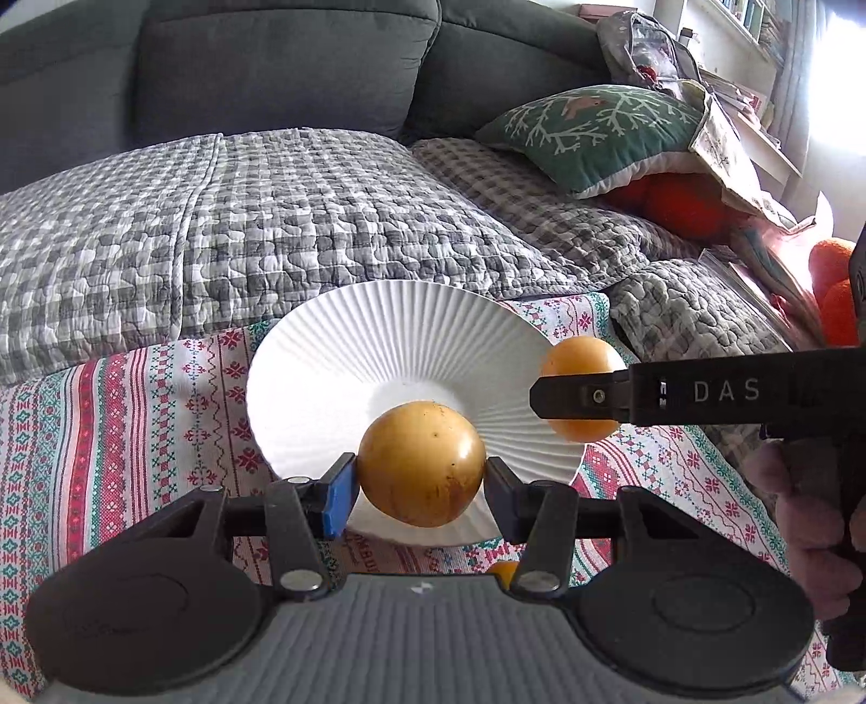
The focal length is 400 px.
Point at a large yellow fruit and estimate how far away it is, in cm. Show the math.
Location: (422, 455)
Edge pixels: (364, 434), (477, 491)
Span in pixels = √((477 - 364)² + (491 - 434)²) = 127 px
Real span ≈ 4.4 cm
Distance = focal length · real span / span in pixels = 400 · 4.4 / 127 = 13.9 cm
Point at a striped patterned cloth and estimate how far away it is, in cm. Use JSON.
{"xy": [100, 443], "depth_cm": 20.5}
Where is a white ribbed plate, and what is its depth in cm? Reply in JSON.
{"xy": [362, 350], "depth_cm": 28.4}
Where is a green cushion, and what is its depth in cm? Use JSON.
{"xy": [599, 138], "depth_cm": 42.5}
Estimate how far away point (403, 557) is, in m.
0.196
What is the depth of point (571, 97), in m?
0.490
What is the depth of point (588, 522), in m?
0.089
